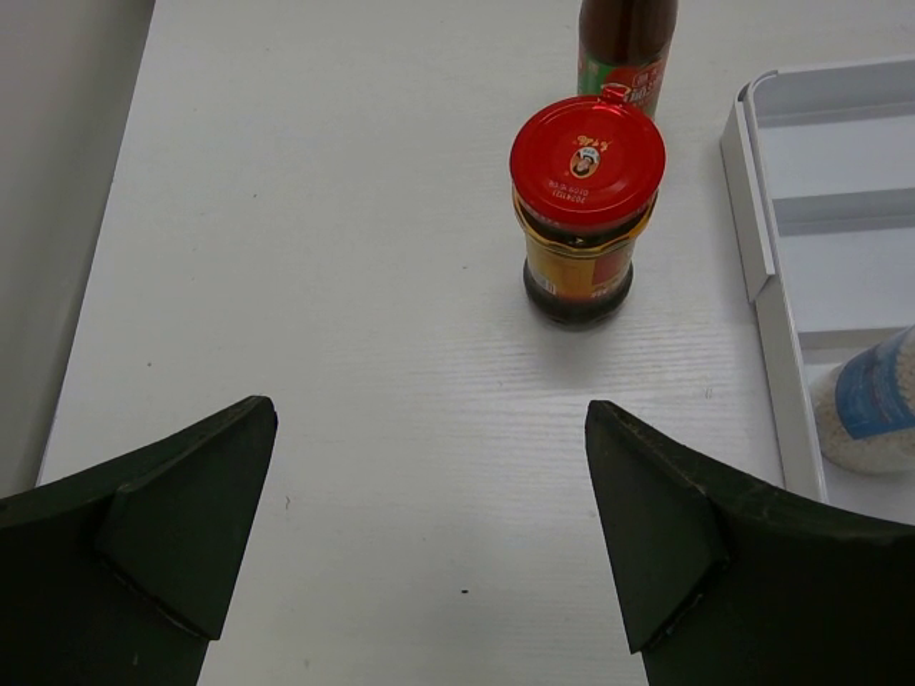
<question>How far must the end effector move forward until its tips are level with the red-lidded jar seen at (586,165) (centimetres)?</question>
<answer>about 12.9 cm</answer>
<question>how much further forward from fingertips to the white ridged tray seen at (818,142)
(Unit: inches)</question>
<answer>about 9.8 in</answer>
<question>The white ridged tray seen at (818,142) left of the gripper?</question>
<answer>no</answer>
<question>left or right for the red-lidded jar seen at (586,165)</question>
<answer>right</answer>
